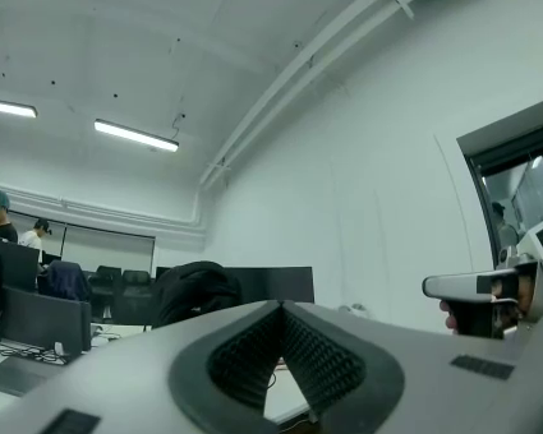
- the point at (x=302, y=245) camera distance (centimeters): 162.3
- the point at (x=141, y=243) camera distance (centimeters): 317.4
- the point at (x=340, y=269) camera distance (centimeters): 128.3
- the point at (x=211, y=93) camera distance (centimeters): 220.9
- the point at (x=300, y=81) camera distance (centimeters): 147.4
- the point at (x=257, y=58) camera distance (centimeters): 174.2
